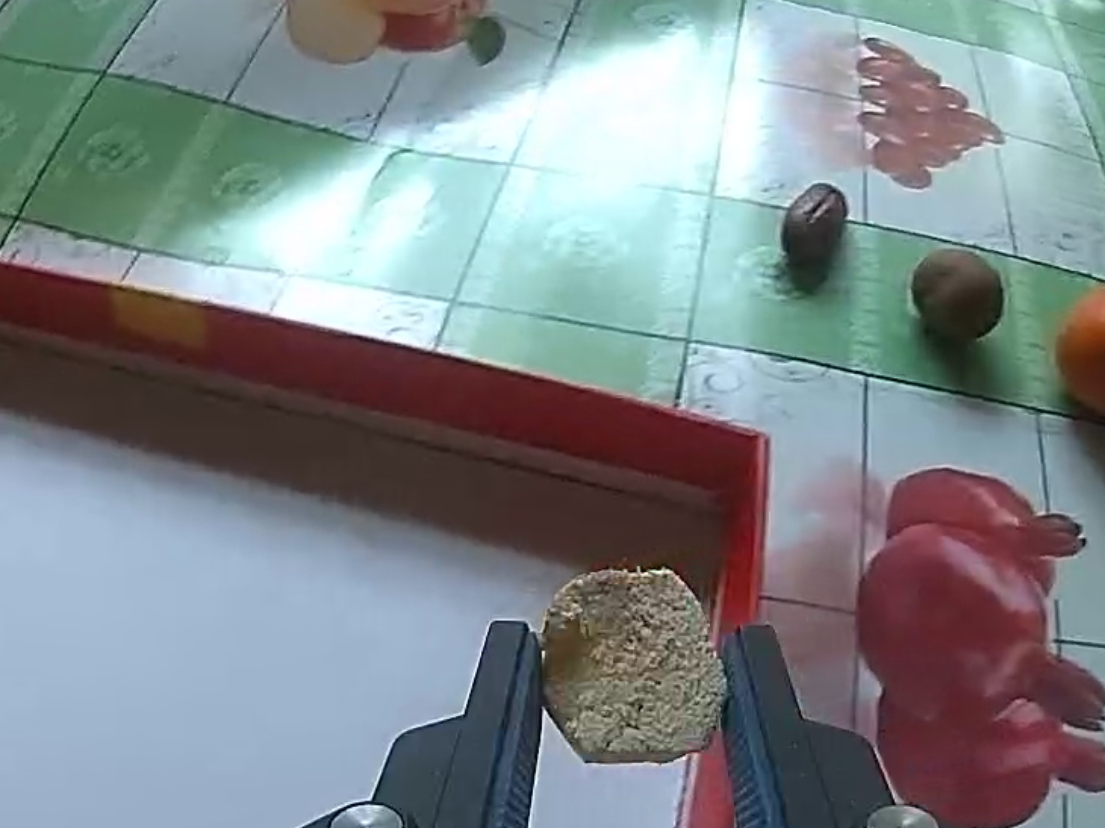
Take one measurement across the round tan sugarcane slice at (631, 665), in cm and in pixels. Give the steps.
Actual span ≈ 2.6 cm
Edge pixels: (627, 568), (637, 763)
Span in the image = √((637 − 627)² + (763 − 568)²) = 195 px
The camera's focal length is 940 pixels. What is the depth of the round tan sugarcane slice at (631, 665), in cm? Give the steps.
Distance from the camera = focal length × actual span / span in the image = 940 × 2.6 / 195 = 12.5 cm
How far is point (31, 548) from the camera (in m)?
0.174
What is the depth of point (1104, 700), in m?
0.188
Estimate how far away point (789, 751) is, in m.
0.098
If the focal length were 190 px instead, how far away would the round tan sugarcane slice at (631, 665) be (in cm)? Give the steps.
Distance from the camera = focal length × actual span / span in the image = 190 × 2.6 / 195 = 2.5 cm
